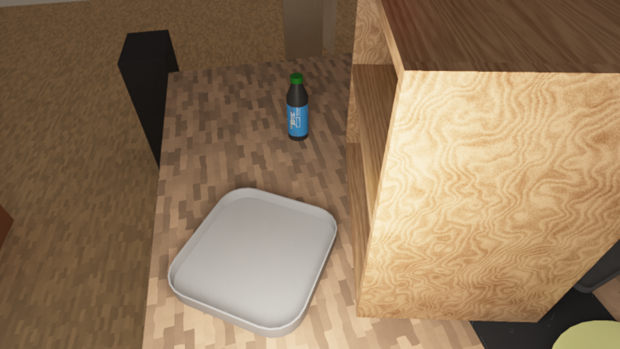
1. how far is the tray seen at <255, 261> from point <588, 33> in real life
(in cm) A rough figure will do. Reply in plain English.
Measured point to point, point <588, 33> and the tray seen at <255, 261> are 56cm apart.
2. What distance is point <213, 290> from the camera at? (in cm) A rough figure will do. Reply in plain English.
Point <213, 290> has a depth from the camera of 61cm.
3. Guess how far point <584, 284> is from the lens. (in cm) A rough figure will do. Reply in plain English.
In this image, the depth of point <584, 284> is roughly 62cm.
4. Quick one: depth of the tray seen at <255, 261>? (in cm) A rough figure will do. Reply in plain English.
From where the picture was taken, the tray seen at <255, 261> is about 65cm away.
